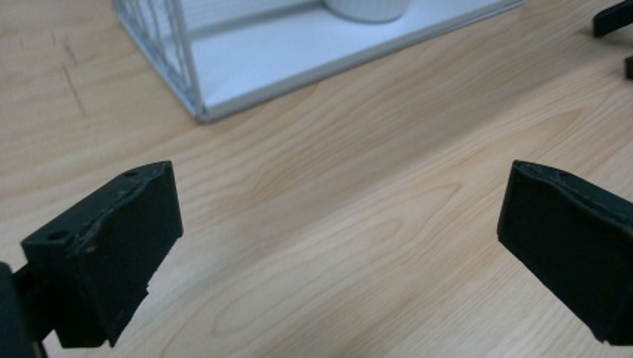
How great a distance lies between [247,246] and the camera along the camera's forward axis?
6.33 inches

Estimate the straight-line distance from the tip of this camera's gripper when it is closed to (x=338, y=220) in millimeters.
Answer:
67

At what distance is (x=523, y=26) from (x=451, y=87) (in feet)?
0.59

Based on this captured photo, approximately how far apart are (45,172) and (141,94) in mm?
77

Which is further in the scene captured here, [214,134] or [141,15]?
[141,15]

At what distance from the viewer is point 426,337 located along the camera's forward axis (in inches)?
5.58

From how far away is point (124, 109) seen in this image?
21.1 centimetres

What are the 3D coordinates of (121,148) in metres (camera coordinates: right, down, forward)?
(-0.116, -0.018, 0.191)

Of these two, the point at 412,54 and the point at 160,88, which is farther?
the point at 412,54

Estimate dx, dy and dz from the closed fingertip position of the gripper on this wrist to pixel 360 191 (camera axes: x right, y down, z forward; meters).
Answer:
(0.016, 0.005, 0.078)

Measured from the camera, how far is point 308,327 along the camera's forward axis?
14.0 centimetres

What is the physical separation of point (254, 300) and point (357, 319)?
0.154 ft

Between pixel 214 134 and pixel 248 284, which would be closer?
pixel 248 284

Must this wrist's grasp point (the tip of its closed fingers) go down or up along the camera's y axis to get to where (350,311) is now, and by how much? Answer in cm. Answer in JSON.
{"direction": "down", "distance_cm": 5.8}

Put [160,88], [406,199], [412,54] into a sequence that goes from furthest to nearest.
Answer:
[412,54] > [160,88] > [406,199]

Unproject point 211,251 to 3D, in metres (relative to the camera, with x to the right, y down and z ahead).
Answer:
(-0.051, 0.035, 0.157)

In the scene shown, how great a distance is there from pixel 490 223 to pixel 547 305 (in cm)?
4.7

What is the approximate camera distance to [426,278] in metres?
0.16

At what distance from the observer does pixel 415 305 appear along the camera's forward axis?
150 millimetres

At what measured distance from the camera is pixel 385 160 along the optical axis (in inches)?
8.14

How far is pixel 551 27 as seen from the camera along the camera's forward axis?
362 mm

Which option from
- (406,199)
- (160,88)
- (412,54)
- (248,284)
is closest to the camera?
(248,284)

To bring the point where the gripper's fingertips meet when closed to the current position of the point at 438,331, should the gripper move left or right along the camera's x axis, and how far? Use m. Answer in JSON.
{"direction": "right", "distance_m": 0.044}

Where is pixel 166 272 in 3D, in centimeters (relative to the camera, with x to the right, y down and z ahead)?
(-6.9, 4.3, 14.9)

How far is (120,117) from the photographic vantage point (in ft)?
0.68

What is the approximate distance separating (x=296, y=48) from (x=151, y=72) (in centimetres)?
11.1

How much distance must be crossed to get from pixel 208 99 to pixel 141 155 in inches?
2.27
